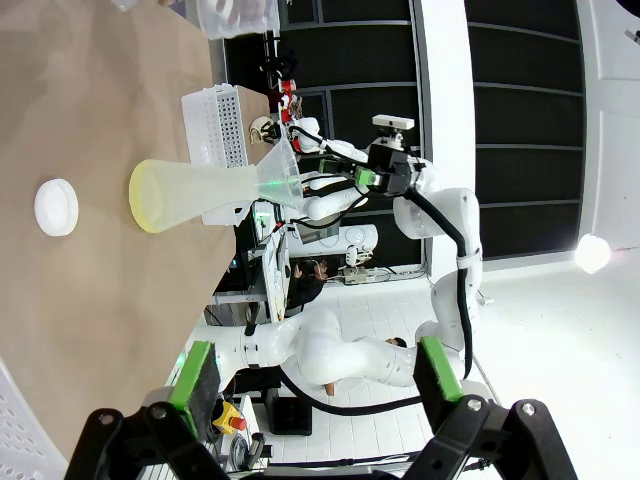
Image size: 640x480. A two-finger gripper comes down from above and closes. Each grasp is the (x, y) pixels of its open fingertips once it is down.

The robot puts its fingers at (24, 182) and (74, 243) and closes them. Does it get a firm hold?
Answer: Yes

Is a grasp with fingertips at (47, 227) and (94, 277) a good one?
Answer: No

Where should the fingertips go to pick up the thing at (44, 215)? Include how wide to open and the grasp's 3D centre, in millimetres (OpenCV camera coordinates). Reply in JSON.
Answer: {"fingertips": [[49, 170], [60, 247]], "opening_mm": 73, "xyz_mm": [-245, -35, 272]}

